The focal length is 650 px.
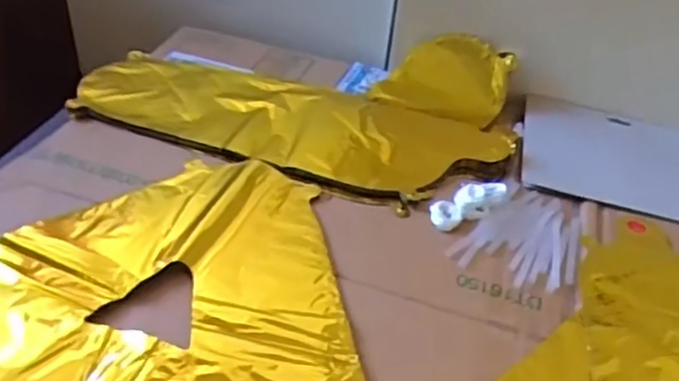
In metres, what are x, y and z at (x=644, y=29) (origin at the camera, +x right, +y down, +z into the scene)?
(0.336, -0.178, 0.715)

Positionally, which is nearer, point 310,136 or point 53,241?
point 53,241

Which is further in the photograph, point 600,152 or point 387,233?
point 600,152

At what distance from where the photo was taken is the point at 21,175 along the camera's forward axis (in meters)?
0.55

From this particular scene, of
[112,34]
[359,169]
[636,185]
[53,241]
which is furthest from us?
[112,34]

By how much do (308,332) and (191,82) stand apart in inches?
13.58

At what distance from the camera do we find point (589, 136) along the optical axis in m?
0.68

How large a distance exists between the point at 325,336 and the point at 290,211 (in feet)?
0.43

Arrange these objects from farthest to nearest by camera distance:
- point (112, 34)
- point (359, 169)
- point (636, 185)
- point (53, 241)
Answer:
point (112, 34)
point (636, 185)
point (359, 169)
point (53, 241)

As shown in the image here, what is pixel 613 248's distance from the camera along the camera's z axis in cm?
53.0

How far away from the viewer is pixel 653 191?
2.077ft

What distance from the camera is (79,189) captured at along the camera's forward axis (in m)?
0.54

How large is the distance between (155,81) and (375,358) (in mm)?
394

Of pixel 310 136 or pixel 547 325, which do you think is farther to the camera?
pixel 310 136

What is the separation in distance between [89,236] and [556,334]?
348mm

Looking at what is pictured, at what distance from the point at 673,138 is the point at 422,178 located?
11.72 inches

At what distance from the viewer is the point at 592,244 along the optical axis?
0.53 m

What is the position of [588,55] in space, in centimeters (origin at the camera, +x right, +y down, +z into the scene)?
(28.6, -15.6, 74.7)

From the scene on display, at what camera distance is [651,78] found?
72.6 centimetres

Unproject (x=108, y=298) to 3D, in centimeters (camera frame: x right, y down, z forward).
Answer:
(-15.8, 7.4, 44.3)

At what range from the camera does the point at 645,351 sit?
1.463 feet

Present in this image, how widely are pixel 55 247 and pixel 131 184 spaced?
95 mm

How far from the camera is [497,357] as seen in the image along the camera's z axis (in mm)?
434
